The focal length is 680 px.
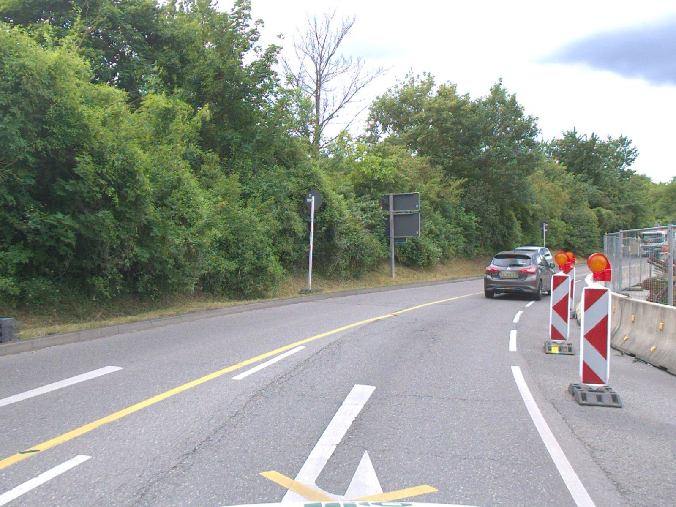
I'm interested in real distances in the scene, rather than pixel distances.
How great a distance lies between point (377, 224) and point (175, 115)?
50.5 ft

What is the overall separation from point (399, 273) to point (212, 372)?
75.8 feet

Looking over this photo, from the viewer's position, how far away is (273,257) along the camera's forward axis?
62.2ft

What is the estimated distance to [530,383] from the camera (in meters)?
8.36

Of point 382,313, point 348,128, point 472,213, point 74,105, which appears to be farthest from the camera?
point 472,213

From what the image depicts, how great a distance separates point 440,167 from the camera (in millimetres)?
38820

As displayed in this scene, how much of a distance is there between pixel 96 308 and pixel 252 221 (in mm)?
5666

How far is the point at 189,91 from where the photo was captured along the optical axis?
2145 centimetres

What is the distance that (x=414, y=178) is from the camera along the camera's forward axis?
38.5 meters

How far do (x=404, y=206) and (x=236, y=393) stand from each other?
2320 centimetres

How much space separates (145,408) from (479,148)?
3659cm

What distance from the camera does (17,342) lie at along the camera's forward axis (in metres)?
9.16

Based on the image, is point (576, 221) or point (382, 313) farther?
point (576, 221)

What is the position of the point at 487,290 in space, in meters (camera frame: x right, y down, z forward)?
(4.79, 1.12, 22.03)

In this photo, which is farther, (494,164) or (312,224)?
(494,164)

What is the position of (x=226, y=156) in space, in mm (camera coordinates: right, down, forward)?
(-3647, -3023, 22262)

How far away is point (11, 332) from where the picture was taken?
30.2 feet

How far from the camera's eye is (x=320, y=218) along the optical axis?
2343 cm

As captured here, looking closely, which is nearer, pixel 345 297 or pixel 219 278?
pixel 219 278

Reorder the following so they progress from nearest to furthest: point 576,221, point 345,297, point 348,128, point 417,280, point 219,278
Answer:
1. point 219,278
2. point 345,297
3. point 417,280
4. point 348,128
5. point 576,221

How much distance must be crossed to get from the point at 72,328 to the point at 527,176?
1700 inches

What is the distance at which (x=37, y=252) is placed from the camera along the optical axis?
12381mm

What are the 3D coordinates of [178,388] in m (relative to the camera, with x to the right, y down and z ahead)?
(-1.73, 1.39, 7.36)
